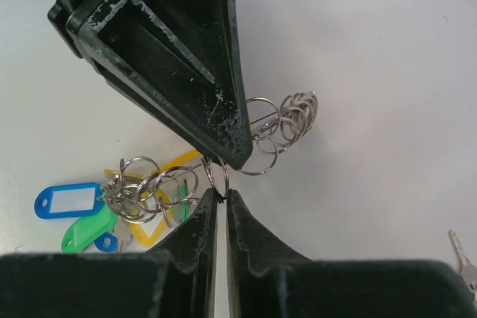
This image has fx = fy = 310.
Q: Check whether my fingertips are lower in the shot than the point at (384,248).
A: No.
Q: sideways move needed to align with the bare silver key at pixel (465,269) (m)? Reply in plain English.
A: Taken left-right from the claw, the bare silver key at pixel (465,269) is located 0.214 metres to the right.
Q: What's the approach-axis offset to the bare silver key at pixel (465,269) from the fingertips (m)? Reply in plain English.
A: Ignoring sideways offset, the bare silver key at pixel (465,269) is ahead of the fingertips along the gripper's axis by 0.013 metres.
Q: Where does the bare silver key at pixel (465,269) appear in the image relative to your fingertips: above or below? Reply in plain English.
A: The bare silver key at pixel (465,269) appears below the fingertips in the image.
